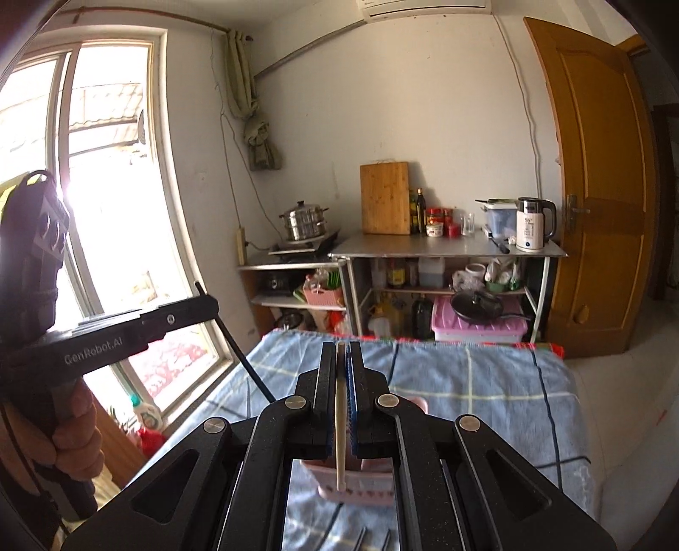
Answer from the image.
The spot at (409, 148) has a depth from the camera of 1.365 m.
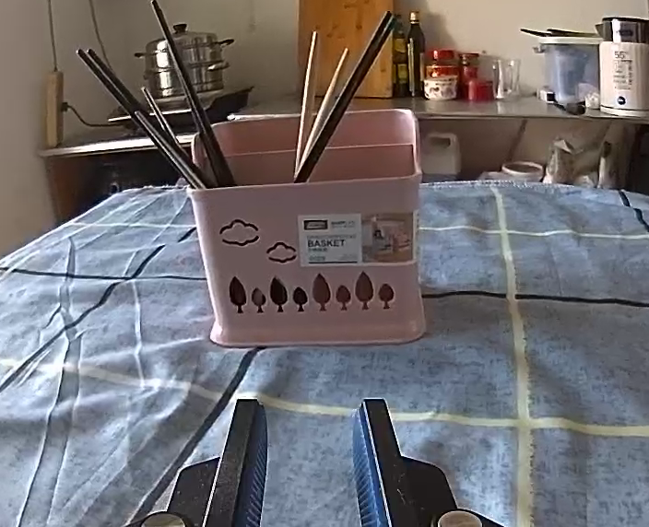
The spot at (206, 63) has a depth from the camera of 1.572 m.
